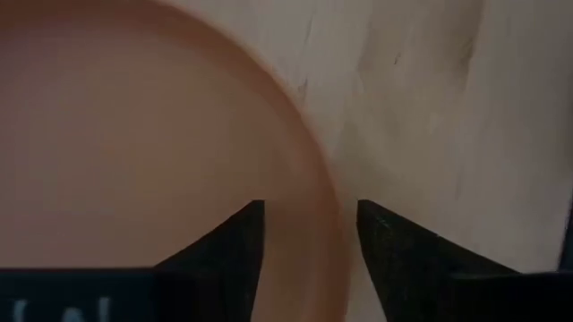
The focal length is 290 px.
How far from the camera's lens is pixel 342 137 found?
0.412 ft

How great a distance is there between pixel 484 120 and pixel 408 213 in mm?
57

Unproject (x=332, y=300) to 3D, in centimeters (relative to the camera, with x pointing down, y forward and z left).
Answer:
(5.8, 12.3, -1.9)

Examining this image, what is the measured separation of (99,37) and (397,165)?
13.7 cm

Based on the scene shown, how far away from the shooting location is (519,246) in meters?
0.132

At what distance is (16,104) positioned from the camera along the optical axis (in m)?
0.115

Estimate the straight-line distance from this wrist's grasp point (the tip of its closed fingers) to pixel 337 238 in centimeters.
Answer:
2.3

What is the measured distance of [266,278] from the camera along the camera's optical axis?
0.396 feet

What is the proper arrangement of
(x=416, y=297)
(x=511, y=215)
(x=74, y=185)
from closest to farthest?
1. (x=416, y=297)
2. (x=74, y=185)
3. (x=511, y=215)

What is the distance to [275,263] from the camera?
0.398ft

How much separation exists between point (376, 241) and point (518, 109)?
0.348 ft

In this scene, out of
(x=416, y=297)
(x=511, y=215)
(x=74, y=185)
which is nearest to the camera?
(x=416, y=297)

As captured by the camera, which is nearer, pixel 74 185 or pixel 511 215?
pixel 74 185

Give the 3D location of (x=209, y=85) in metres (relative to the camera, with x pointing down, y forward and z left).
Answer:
(-0.033, 0.122, 0.033)

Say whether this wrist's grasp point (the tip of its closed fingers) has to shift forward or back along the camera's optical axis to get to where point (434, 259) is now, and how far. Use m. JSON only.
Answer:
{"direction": "back", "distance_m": 0.048}

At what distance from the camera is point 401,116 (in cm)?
12.9

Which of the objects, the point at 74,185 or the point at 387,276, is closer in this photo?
the point at 387,276

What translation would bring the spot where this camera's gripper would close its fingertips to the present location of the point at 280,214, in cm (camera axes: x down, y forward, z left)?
(0.2, 1.2, 1.3)

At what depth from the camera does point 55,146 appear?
0.112m

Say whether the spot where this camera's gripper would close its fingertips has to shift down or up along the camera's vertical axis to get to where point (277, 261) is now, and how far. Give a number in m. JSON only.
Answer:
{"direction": "down", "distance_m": 0.022}

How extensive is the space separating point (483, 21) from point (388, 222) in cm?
11.6

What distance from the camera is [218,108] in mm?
121

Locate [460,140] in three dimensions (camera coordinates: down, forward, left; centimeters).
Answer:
(-1.0, 13.1, -7.8)

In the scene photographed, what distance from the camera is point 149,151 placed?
4.66 inches

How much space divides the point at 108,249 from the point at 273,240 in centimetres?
6.6

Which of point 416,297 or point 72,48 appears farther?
point 72,48

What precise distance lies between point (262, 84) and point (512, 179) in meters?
0.122
